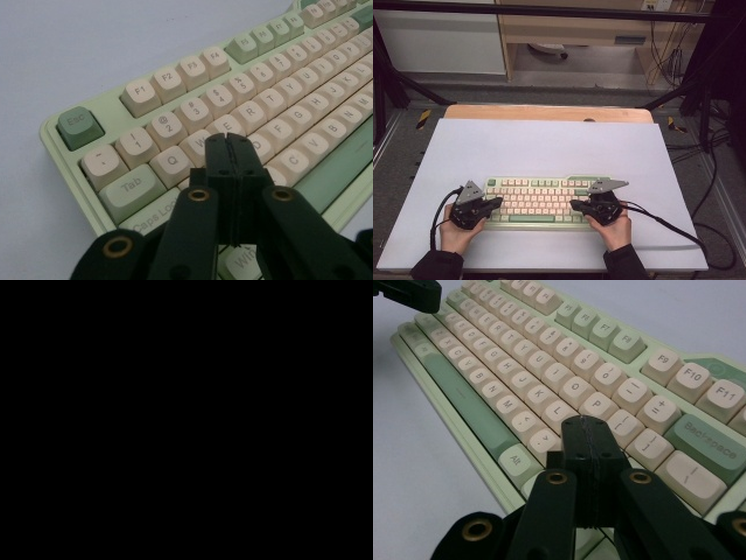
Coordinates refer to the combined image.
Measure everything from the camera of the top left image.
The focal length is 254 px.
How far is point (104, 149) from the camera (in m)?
0.124
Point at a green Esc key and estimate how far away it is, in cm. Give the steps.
Pixel: (78, 126)
Endpoints: (60, 136), (94, 118)
Size in pixels = √((94 − 60)² + (136 − 118)²) = 38 px
True size ≈ 2.0 cm
Depth = focal length × true size / size in pixels = 254 × 2.0 / 38 = 13.4 cm
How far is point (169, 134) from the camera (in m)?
0.135
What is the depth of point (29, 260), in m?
0.125
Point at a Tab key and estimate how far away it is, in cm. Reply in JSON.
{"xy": [131, 188], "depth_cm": 11.8}
